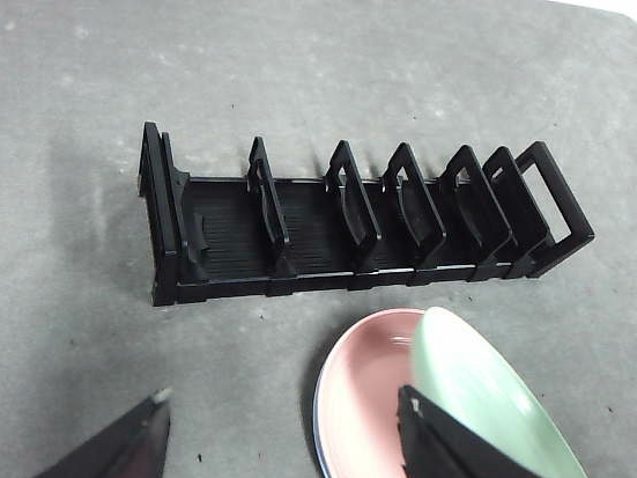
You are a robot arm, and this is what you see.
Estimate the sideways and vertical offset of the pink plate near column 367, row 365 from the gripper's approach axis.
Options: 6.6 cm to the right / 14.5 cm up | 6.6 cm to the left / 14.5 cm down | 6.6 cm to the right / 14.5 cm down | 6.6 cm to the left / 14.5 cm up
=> 6.6 cm to the right / 14.5 cm down
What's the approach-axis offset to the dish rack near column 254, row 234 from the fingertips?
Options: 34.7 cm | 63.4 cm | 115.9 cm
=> 34.7 cm
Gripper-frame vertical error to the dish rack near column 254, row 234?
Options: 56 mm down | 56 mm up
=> 56 mm down
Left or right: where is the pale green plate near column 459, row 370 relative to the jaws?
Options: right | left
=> right
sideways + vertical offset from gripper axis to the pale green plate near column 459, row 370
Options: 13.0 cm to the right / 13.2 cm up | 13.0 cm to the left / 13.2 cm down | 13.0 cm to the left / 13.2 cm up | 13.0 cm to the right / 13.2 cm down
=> 13.0 cm to the right / 13.2 cm down
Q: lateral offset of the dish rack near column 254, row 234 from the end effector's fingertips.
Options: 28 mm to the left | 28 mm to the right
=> 28 mm to the left
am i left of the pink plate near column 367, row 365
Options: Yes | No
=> Yes
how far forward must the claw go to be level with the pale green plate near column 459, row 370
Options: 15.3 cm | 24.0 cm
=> 24.0 cm
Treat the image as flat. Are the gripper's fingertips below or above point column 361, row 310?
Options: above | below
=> below
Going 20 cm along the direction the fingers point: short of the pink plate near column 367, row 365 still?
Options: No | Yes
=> Yes
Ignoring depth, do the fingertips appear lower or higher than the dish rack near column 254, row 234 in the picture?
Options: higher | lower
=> lower
